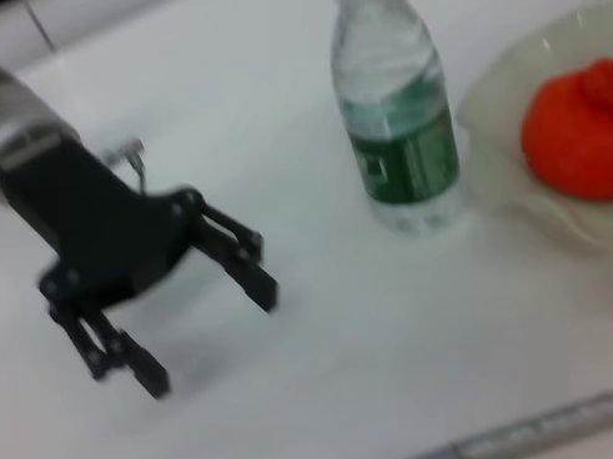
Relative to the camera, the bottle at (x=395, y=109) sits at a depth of 39.9 centimetres.
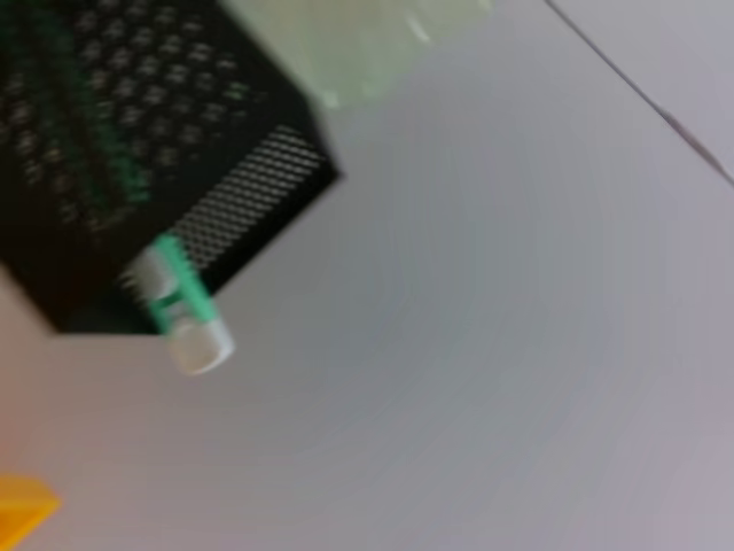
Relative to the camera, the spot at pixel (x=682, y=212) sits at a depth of 37.7 centimetres.
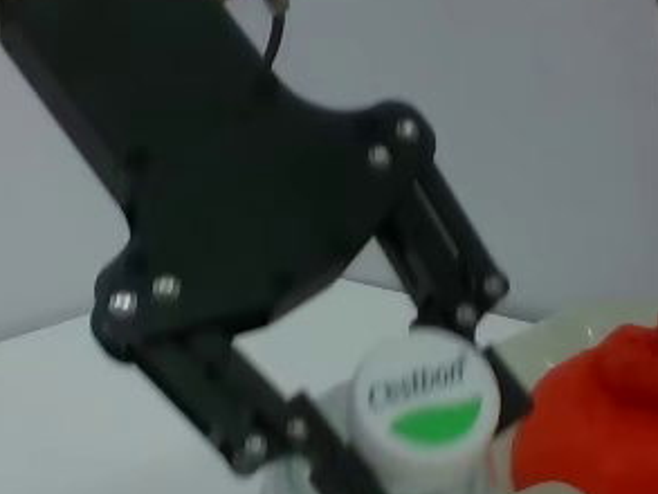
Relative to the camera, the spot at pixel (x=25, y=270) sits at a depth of 90.6 centimetres.
